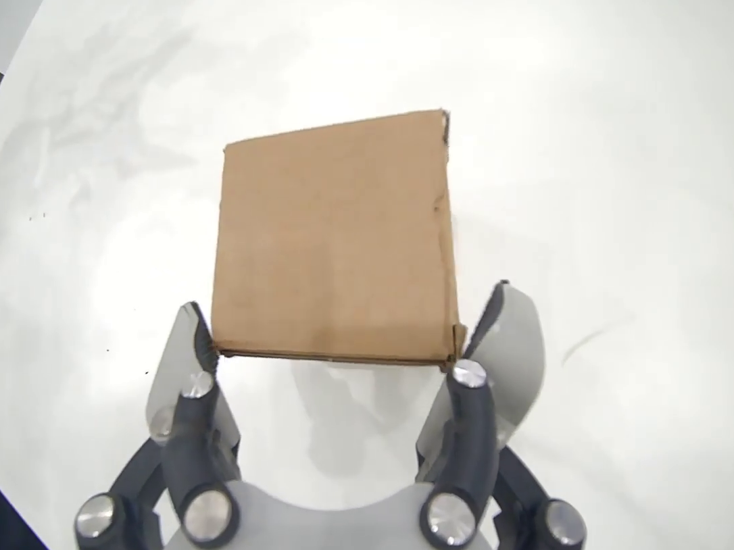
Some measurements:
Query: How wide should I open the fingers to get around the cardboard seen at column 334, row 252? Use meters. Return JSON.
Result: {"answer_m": 0.075}
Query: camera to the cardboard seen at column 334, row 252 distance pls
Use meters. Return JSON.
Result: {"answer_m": 0.099}
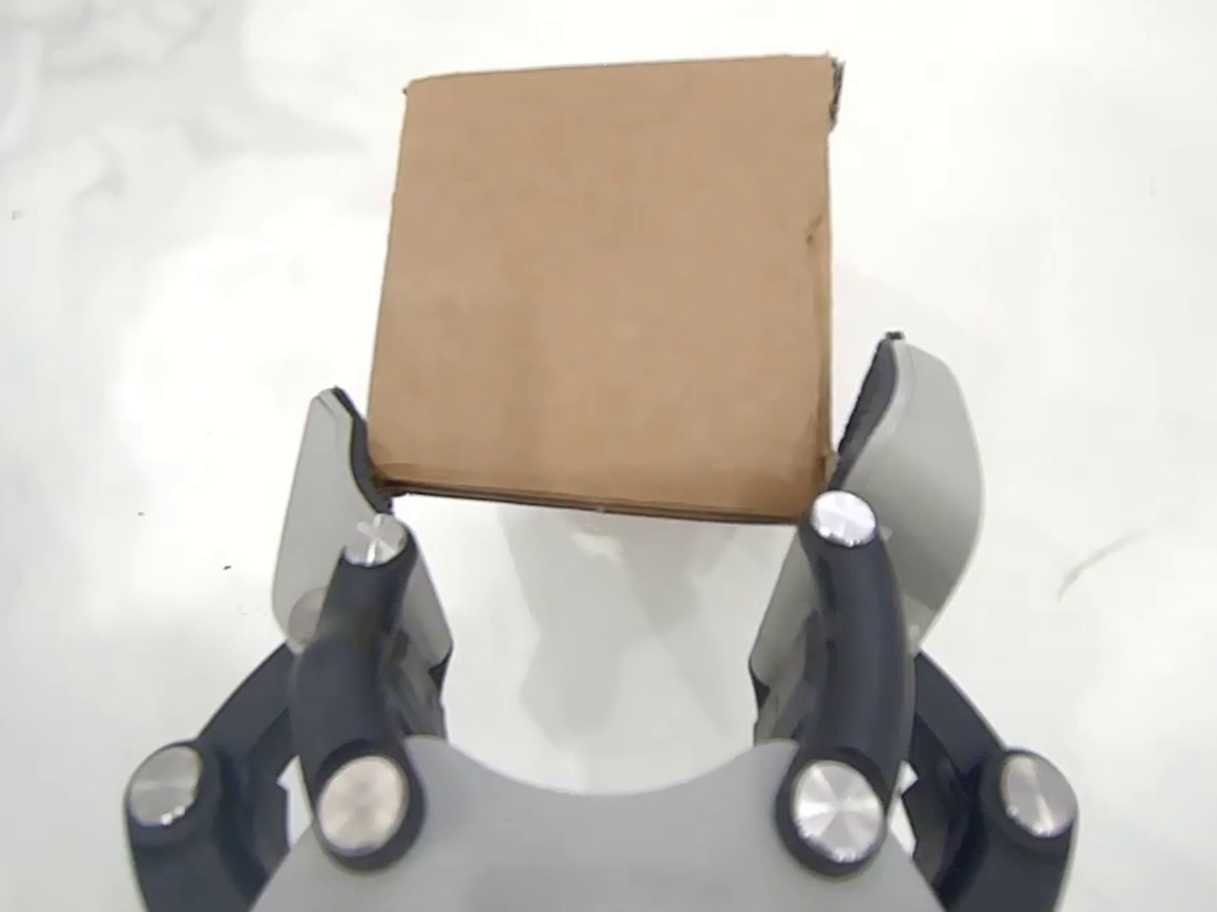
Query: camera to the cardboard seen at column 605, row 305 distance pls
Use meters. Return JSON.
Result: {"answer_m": 0.100}
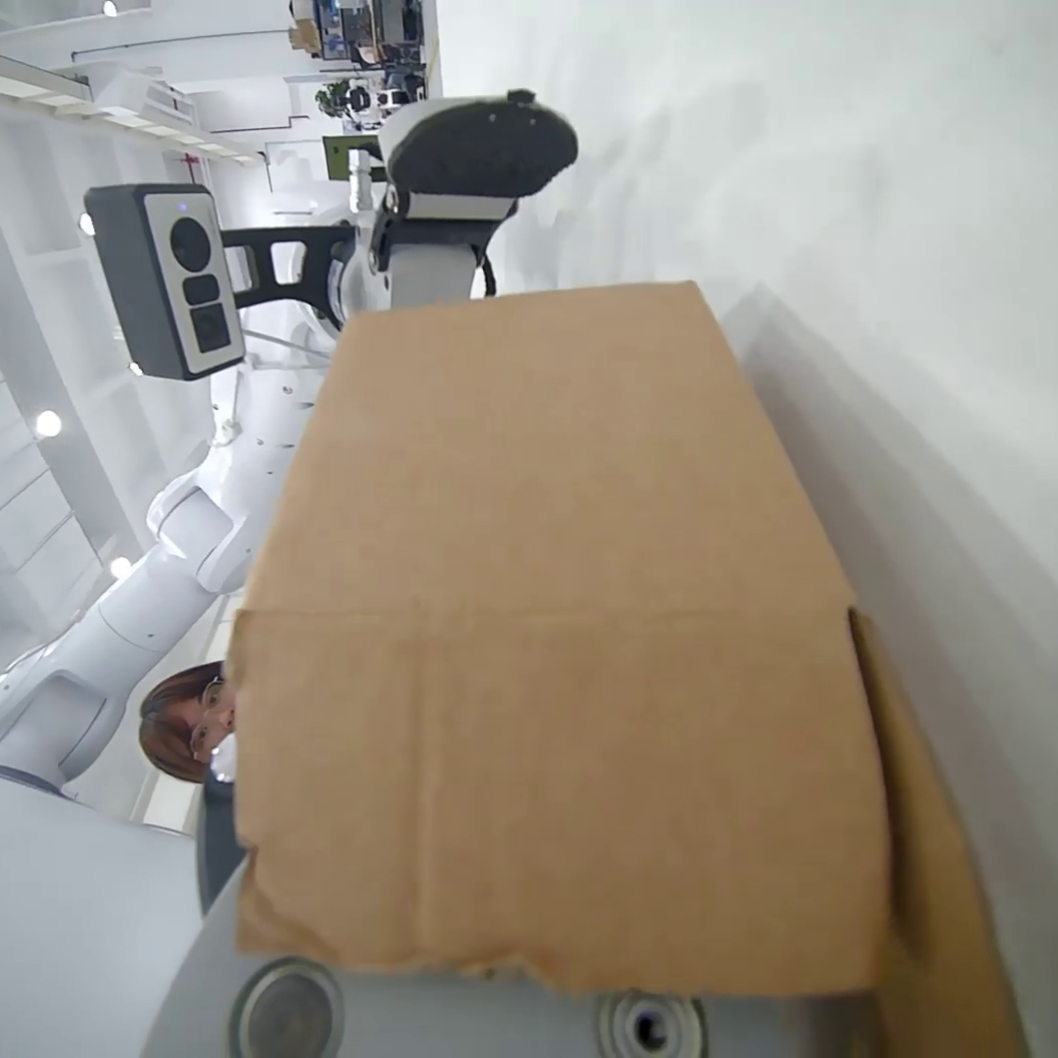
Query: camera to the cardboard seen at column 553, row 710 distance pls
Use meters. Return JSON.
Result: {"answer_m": 0.051}
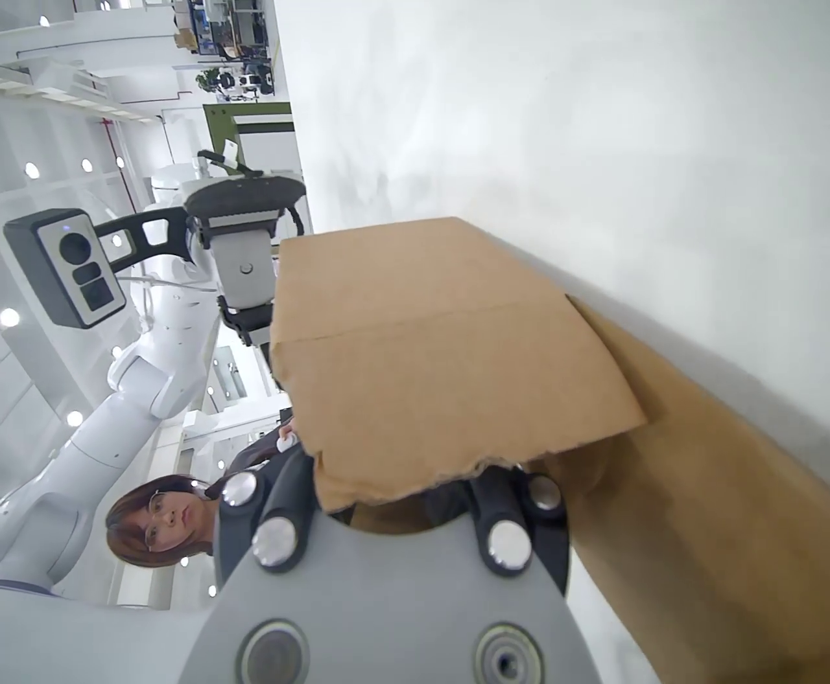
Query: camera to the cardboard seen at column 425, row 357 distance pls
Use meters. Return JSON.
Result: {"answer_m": 0.069}
